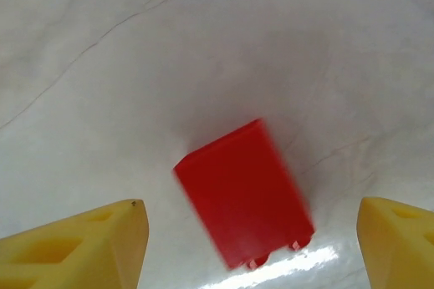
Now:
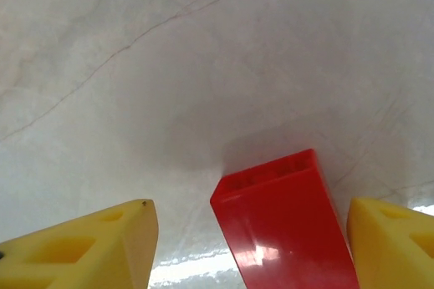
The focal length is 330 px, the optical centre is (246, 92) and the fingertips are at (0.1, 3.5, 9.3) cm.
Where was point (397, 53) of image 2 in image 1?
[322, 29]
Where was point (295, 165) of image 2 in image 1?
[249, 135]
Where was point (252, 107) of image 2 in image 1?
[205, 87]
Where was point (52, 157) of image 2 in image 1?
[30, 151]
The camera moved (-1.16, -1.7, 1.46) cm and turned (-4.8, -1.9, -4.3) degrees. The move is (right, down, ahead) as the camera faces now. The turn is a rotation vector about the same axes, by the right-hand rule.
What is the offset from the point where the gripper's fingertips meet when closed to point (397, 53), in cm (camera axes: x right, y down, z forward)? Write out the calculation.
Same point in image 1: (322, 29)
Lens distortion: small
Without the rotation = (322, 29) rotated by (4.8, 1.9, 4.3) degrees = (341, 6)
Parallax in x = 341 − 397 = -56 px
Pixels from centre = 341 − 246 = 95 px
Depth = (focal length × move right − pixels from centre × move ahead) ÷ parallax = (330 × (-1.16) − 95 × 1.46) ÷ (-56) = (-382.8 − 138.7) ÷ (-56) = -521.5 ÷ (-56) = 9.3 cm
Right of the camera = (x − centre x) × depth ÷ focal length = (397 − 246) × 9.3 ÷ 330 = 4.3 cm
Down from the camera = (y − centre y) × depth ÷ focal length = (53 − 92) × 9.3 ÷ 330 = -1.1 cm
From the fingertips = (right, down, depth) − fingertips = (4.3, -1.1, 9.3) − (0.1, 3.5, 9.3) = (4.2, -4.6, 0.0) cm
Is that point where the fingertips would close? no
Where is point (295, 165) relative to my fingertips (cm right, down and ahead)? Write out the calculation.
Same point in image 1: (249, 135)
Lens distortion: small
Without the rotation = (249, 135) rotated by (4.8, 1.9, 4.3) degrees = (258, 108)
Parallax in y = 108 − 165 = -57 px
Pixels from centre = 108 − 92 = 16 px
Depth = (focal length × move down − pixels from centre × move ahead) ÷ parallax = (330 × (-1.7) − 16 × 1.46) ÷ (-57) = (-561 − 23.36) ÷ (-57) = -584.36 ÷ (-57) = 10.3 cm
Right of the camera = (x − centre x) × depth ÷ focal length = (295 − 246) × 10.3 ÷ 330 = 1.5 cm
Down from the camera = (y − centre y) × depth ÷ focal length = (165 − 92) × 10.3 ÷ 330 = 2.3 cm
From the fingertips = (right, down, depth) − fingertips = (1.5, 2.3, 10.3) − (0.1, 3.5, 9.3) = (1.4, -1.2, 1.0) cm
Is that point where the fingertips would close? maybe
